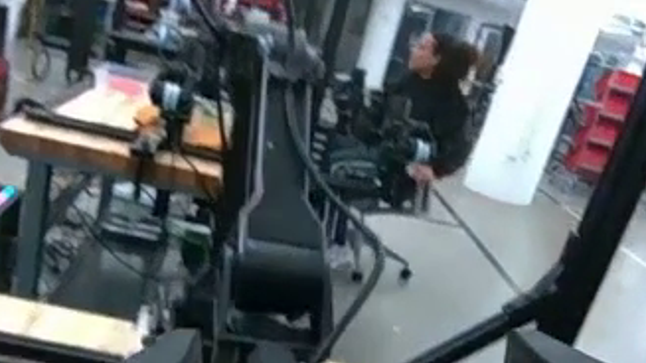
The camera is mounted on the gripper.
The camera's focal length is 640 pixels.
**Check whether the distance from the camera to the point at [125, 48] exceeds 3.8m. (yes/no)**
no

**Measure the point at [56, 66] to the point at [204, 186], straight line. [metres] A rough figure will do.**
Looks like 4.0m.

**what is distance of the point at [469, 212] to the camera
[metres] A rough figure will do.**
5.4m.

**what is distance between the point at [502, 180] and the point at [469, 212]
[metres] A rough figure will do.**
0.4m or so.

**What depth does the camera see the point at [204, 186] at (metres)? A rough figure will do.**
I'd estimate 1.7m.

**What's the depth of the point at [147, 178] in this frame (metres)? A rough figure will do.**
1.6m or so.

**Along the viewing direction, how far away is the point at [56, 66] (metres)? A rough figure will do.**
5.1m.

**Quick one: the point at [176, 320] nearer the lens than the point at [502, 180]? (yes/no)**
yes

